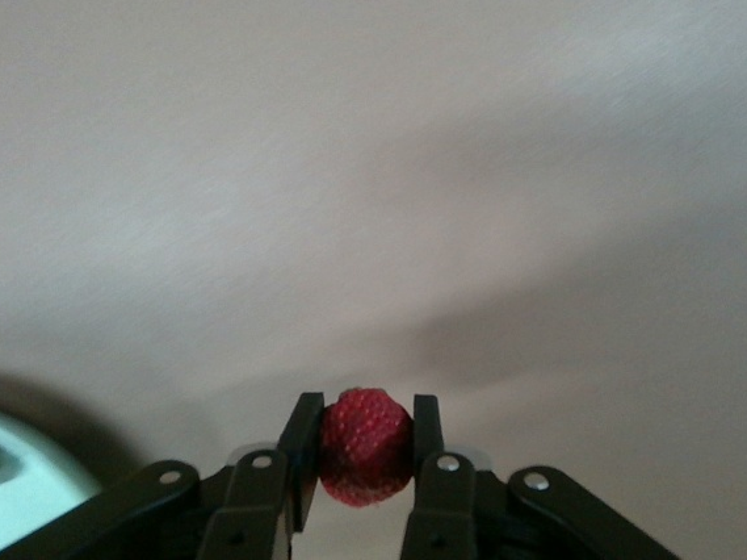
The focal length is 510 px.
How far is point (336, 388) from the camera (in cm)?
21.9
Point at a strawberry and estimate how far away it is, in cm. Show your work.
Pixel: (364, 429)
Opposite edges: (365, 389), (365, 505)
Apparent size = 505 - 389 = 116 px
Physical size ≈ 3.2 cm
Distance from the camera = focal length * physical size / apparent size = 510 * 3.2 / 116 = 14.1 cm
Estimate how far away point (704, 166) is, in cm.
20.2
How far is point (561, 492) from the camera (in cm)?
10.6
